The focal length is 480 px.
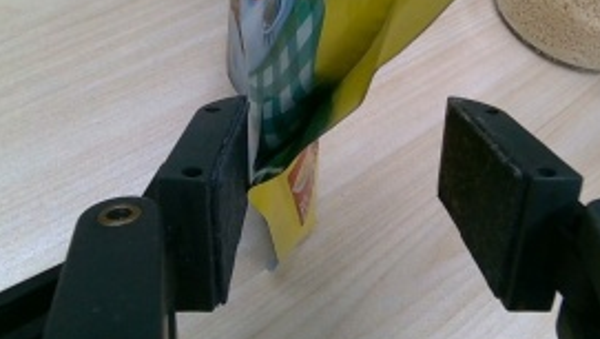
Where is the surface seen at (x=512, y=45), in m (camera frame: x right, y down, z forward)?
(0.105, -0.061, 0.231)

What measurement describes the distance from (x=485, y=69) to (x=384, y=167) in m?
0.08

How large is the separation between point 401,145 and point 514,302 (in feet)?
0.35

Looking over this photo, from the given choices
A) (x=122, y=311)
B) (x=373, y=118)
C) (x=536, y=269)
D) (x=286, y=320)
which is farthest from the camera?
(x=373, y=118)

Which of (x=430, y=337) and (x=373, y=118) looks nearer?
(x=430, y=337)

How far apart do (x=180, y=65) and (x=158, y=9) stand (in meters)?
0.03

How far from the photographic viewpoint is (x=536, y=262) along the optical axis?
79mm

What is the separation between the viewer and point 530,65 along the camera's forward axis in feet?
0.74

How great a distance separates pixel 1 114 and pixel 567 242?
16.9 cm

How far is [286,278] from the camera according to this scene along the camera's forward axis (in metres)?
0.15

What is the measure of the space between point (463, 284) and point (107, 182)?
12.2 centimetres

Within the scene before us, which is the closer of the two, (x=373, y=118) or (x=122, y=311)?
(x=122, y=311)

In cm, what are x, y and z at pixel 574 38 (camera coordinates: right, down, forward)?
(12.7, -6.1, 21.5)

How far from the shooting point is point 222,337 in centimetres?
14.0

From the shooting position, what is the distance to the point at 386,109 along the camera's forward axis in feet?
0.64

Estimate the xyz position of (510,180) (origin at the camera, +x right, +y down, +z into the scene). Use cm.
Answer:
(3.4, 0.2, 7.7)

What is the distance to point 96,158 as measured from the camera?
6.29 inches

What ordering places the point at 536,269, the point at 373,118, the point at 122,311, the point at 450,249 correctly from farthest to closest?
1. the point at 373,118
2. the point at 450,249
3. the point at 536,269
4. the point at 122,311

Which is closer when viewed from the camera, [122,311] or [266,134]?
[122,311]

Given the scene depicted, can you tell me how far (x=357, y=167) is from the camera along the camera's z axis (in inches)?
6.99

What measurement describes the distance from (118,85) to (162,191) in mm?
113

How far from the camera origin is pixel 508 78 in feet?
0.71

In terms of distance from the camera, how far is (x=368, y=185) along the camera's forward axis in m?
0.17
